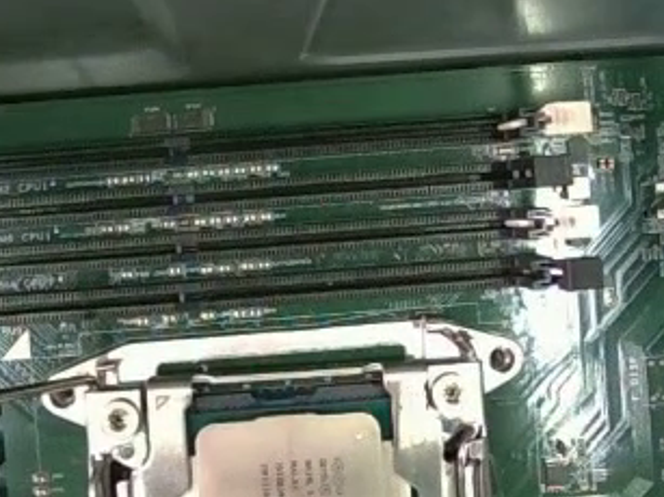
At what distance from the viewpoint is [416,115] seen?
0.602 feet

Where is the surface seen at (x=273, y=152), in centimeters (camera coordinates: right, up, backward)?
(-1.3, 2.1, -18.1)

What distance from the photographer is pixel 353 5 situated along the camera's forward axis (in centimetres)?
12.5

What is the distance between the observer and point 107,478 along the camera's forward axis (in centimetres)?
17.9

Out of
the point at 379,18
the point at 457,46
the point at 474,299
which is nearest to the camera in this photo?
the point at 379,18

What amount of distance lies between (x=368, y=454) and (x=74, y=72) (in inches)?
3.84

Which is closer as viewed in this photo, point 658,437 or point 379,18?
point 379,18

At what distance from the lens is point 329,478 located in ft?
0.587

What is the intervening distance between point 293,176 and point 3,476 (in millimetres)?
90

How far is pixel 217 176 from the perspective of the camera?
0.180 m

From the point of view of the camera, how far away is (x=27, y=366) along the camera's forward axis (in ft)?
0.588

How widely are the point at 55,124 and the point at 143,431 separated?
0.222 feet

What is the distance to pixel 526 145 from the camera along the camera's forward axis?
0.584ft

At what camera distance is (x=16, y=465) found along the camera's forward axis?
18.0 cm

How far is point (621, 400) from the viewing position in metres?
0.193

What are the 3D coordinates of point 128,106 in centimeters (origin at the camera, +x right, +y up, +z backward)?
(-4.3, 3.0, -17.8)

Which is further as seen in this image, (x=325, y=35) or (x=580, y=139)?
(x=580, y=139)

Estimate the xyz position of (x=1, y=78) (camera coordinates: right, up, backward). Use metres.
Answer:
(-0.066, 0.034, -0.163)

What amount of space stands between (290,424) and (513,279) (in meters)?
0.056

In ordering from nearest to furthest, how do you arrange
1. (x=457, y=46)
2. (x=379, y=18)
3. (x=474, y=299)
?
(x=379, y=18) < (x=457, y=46) < (x=474, y=299)

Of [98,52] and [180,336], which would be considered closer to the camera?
[98,52]

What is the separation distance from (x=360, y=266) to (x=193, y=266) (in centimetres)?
3.5

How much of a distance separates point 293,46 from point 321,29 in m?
0.014
